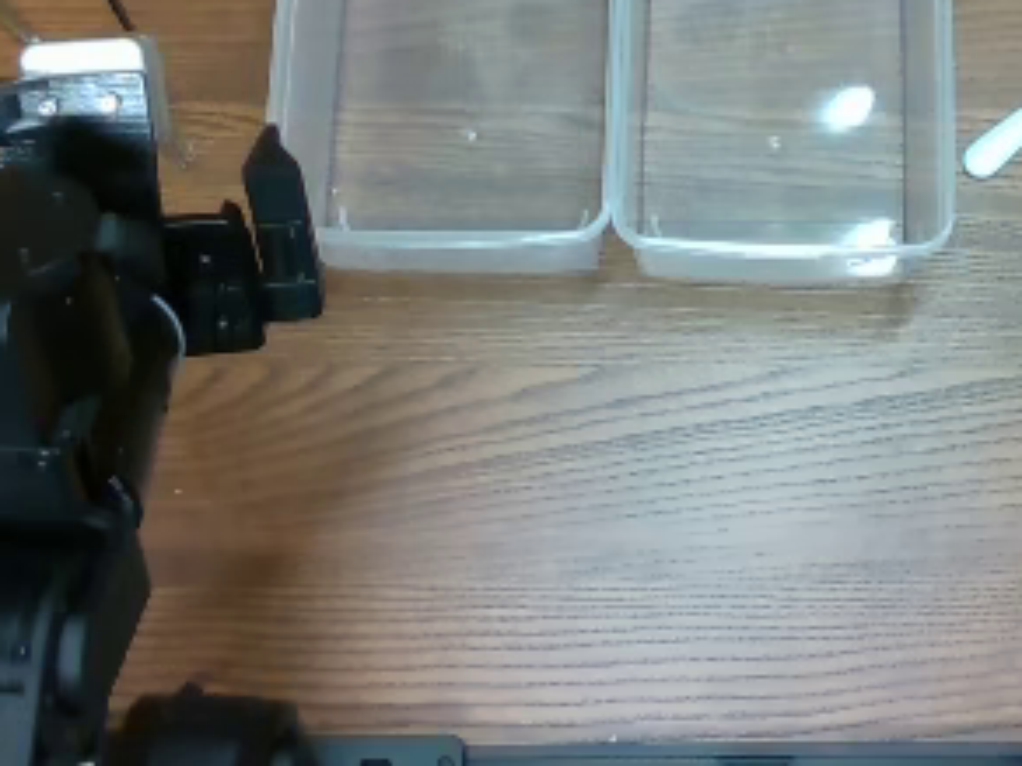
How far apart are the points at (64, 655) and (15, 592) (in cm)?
2.3
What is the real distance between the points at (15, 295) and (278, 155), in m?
0.17
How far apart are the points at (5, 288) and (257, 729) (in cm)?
32.0
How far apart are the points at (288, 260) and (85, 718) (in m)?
0.20
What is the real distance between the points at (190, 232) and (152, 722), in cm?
24.7
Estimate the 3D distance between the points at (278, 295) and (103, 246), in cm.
15.0
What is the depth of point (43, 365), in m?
0.47
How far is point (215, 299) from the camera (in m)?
0.60
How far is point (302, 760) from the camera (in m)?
0.71
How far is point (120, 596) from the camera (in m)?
0.48
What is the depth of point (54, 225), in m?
0.47
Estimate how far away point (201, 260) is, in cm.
58.9
